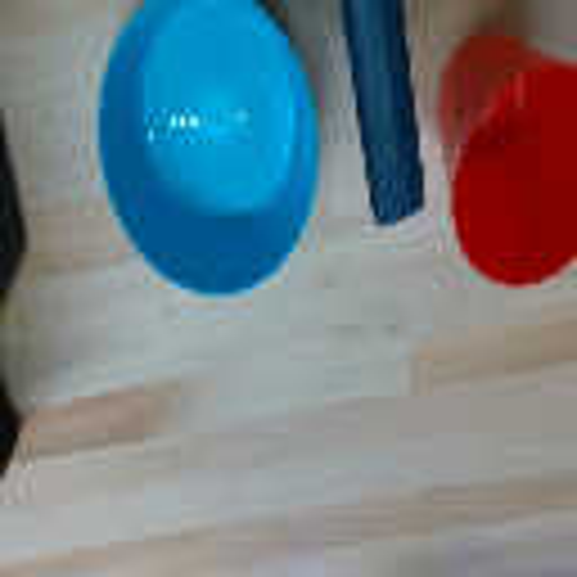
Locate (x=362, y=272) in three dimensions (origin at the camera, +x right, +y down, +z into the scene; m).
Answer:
(0.050, -0.007, 0.376)

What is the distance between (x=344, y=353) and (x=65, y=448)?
0.22 meters

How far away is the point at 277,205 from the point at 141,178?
0.276 feet

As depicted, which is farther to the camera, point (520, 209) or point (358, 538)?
point (358, 538)

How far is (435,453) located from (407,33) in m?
0.23

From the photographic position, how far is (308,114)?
317 mm

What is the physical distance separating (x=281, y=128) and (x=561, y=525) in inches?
12.97

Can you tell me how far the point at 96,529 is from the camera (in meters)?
0.46

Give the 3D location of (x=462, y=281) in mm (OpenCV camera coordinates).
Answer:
(116, -3, 376)

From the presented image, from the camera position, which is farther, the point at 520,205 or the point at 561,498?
the point at 561,498

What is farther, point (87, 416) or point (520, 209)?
point (87, 416)

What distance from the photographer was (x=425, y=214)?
1.185 feet

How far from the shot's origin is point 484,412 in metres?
0.41

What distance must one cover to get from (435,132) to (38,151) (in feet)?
0.81

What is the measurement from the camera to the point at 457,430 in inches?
16.54

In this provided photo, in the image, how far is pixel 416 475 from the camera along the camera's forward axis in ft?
1.43

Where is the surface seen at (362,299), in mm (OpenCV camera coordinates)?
(51, 7, 383)

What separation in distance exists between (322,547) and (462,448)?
0.430 ft

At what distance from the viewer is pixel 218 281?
338mm

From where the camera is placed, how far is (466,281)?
0.38 meters

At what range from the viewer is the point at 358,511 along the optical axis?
1.477 feet
